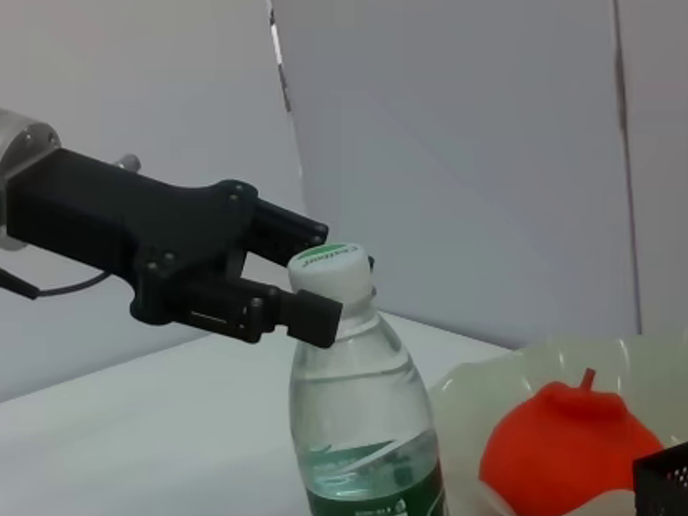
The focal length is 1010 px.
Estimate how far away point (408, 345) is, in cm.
82.4
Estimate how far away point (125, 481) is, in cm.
67.6
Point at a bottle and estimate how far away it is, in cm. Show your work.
Location: (362, 420)
Opposite edges: (299, 460), (435, 433)
Size in pixels = √((435 − 299)² + (460 − 433)²) = 139 px
True size ≈ 5.8 cm
Depth = focal length × true size / size in pixels = 1010 × 5.8 / 139 = 42.1 cm
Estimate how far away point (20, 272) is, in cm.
88.9
